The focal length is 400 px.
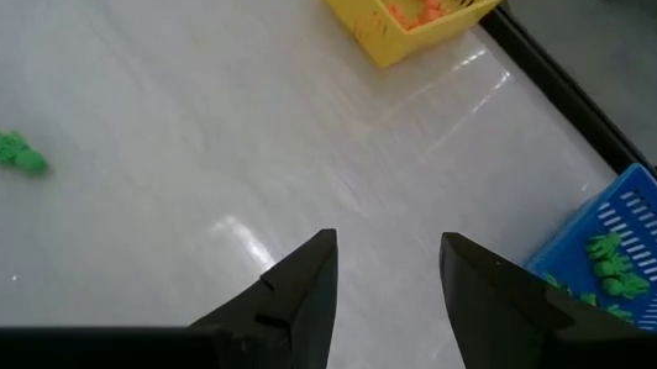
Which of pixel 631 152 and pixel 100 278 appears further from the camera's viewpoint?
pixel 631 152

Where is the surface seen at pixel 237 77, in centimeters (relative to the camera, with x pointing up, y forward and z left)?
(7.9, 29.7, 6.6)

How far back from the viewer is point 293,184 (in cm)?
27.8

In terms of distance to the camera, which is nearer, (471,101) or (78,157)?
(78,157)

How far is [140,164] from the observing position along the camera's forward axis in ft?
0.833

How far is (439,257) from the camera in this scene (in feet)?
0.947

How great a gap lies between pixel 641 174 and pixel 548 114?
0.109 metres

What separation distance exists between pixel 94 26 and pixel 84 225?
0.141 metres

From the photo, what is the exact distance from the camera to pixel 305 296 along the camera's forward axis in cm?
6.9

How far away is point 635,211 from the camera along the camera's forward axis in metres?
0.308

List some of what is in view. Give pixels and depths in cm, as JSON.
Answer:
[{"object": "blue basket", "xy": [646, 240], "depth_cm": 30.9}, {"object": "yellow basket", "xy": [374, 36], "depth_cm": 31.4}]

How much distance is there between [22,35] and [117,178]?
0.115 metres

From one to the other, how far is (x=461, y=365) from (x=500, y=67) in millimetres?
281

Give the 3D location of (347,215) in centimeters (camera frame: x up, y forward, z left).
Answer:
(-2.1, 28.2, -1.4)

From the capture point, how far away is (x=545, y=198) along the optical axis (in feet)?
1.114

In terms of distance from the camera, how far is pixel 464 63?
375mm

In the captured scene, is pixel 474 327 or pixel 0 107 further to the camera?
pixel 0 107

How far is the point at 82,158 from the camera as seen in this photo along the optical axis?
0.805 ft
